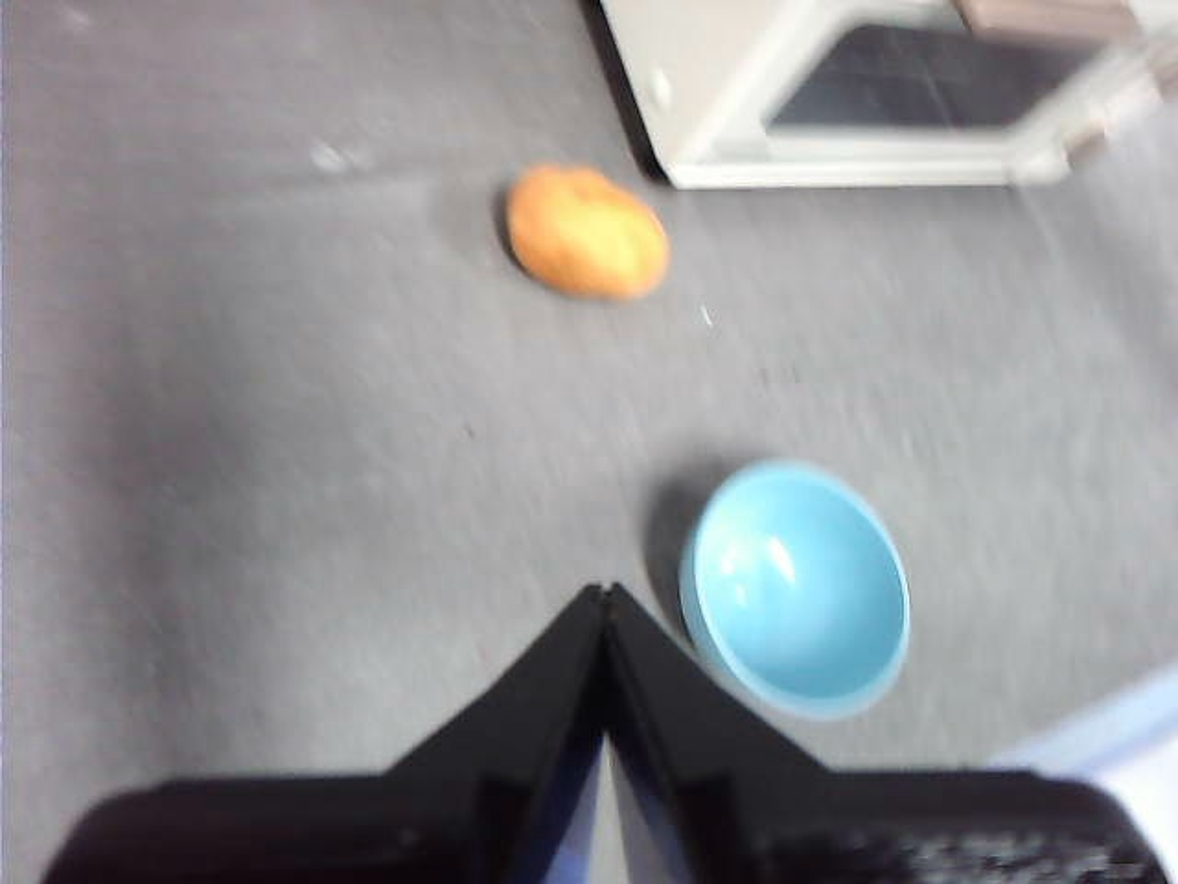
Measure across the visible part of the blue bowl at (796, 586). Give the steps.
Physical size ≈ 12.1 cm
Edges: (687, 539), (908, 640)
Apparent size = √((908 - 687)² + (640 - 539)²) = 243 px
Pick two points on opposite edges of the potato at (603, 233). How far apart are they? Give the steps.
Physical size ≈ 9.2 cm
Edges: (507, 227), (669, 238)
Apparent size = √((669 - 507)² + (238 - 227)²) = 162 px
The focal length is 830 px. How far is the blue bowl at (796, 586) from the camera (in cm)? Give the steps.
Depth = focal length · physical size / apparent size = 830 · 12.1 / 243 = 41.3 cm
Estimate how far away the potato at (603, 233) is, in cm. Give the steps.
Depth = focal length · physical size / apparent size = 830 · 9.2 / 162 = 47.1 cm
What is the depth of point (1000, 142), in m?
0.595
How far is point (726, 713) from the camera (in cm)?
8.9
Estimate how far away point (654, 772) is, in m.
0.083
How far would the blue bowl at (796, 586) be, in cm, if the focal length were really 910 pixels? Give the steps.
Depth = focal length · physical size / apparent size = 910 · 12.1 / 243 = 45.3 cm
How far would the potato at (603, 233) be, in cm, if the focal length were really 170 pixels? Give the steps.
Depth = focal length · physical size / apparent size = 170 · 9.2 / 162 = 9.7 cm
